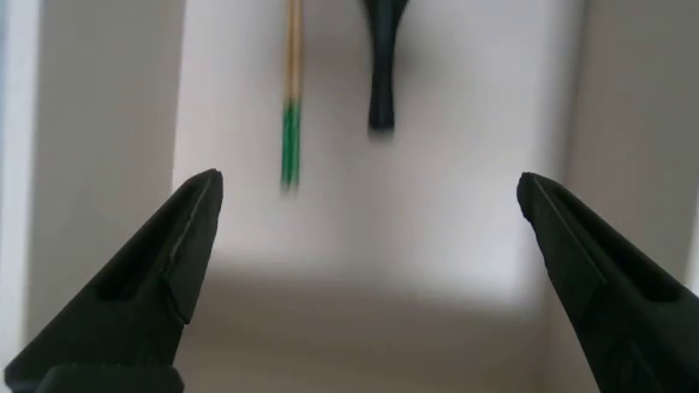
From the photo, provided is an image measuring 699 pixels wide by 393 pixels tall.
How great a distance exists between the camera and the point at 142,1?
0.276 meters

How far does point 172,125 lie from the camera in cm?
33.2

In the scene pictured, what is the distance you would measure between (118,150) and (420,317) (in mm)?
270

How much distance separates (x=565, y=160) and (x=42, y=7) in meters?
0.356

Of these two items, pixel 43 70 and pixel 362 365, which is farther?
pixel 362 365

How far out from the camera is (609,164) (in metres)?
0.255

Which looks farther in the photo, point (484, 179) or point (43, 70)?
point (484, 179)

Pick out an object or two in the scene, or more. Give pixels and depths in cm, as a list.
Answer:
- black spoon [378, 49]: 31.4 cm

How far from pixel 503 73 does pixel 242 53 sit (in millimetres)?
220

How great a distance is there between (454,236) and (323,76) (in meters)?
0.175

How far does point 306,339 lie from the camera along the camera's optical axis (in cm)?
34.6

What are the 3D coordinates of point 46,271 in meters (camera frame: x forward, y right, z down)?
(0.223, -0.174, 0.043)

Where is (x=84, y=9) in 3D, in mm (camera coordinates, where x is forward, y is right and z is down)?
(228, -157, -111)

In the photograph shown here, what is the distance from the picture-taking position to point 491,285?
334 mm

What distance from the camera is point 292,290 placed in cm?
34.4

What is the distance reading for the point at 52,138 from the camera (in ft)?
0.709

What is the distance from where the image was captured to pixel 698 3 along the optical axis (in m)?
0.199
